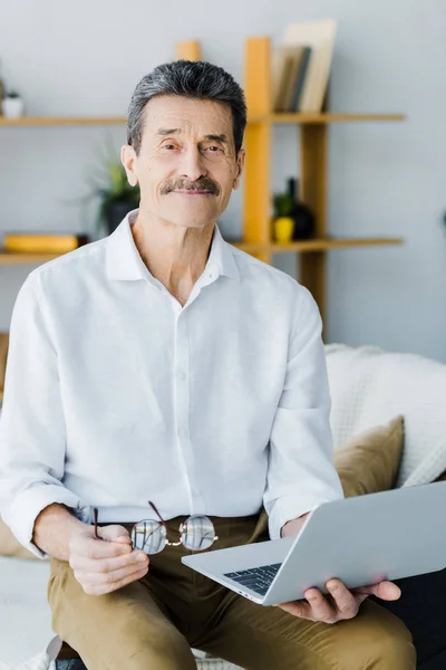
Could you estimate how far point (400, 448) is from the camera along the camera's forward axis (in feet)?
6.95

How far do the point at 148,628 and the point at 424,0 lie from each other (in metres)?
3.58

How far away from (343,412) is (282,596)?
3.36 ft

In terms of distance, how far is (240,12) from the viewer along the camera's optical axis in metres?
4.09

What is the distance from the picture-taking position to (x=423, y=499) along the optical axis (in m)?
1.29

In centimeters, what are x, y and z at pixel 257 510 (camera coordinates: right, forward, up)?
(6, 174, -29)

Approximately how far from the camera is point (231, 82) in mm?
1722

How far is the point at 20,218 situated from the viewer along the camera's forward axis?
12.8 feet

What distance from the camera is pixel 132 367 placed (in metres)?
1.68

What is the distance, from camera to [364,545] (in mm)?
1320

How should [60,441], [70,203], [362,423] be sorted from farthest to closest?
[70,203], [362,423], [60,441]

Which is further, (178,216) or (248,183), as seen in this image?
(248,183)

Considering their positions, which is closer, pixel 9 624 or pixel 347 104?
pixel 9 624

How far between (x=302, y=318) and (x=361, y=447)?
1.33ft

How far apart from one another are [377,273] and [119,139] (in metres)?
1.29

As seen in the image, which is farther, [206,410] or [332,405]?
[332,405]

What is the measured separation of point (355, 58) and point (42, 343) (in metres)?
3.05

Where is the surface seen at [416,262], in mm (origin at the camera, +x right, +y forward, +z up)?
(845, 4562, 314)

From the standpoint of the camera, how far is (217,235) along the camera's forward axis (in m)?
1.79

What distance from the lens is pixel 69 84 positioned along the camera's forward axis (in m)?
3.88

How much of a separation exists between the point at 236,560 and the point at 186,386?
1.15 feet

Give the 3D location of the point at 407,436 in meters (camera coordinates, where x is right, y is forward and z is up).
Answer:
(0.38, 2.15, -0.21)

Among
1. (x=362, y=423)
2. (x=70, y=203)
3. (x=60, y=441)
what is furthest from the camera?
(x=70, y=203)
